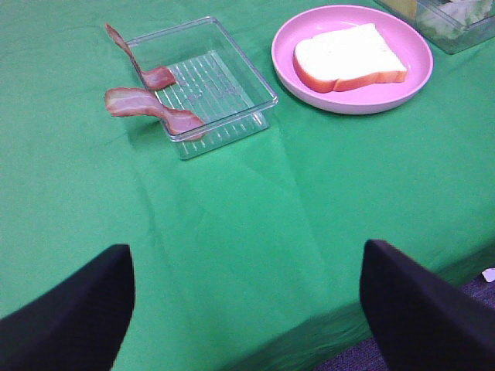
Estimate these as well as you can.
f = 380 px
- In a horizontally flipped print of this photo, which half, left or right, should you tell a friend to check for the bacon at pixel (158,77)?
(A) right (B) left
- A
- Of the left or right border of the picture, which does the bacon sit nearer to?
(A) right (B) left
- B
